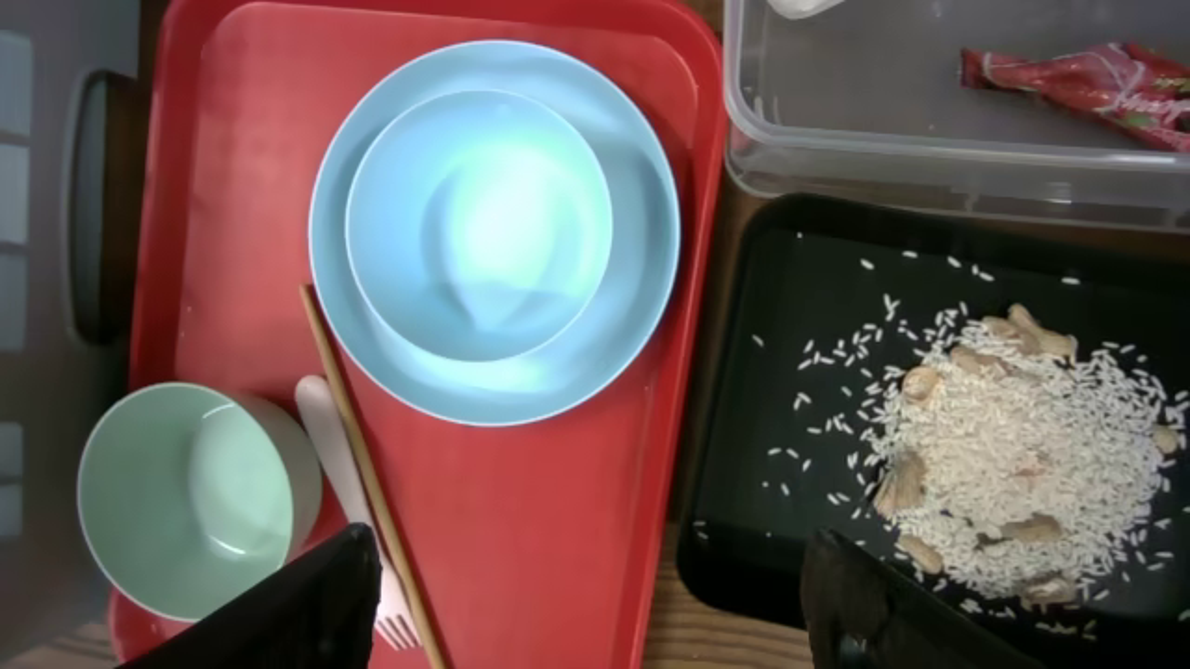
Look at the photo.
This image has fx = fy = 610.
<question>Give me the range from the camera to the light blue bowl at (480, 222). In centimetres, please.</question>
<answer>The depth is 30.8 cm.</answer>
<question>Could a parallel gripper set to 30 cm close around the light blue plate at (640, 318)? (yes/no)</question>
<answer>Yes.</answer>
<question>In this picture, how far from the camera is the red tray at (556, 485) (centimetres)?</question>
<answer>31.4 cm or so.</answer>
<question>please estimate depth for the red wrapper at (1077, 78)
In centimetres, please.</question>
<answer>Approximately 25.9 cm.</answer>
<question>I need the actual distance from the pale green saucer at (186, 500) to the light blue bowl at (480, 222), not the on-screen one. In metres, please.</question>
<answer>0.231 m or so.</answer>
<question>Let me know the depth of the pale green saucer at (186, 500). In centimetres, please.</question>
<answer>That's 33.7 cm.</answer>
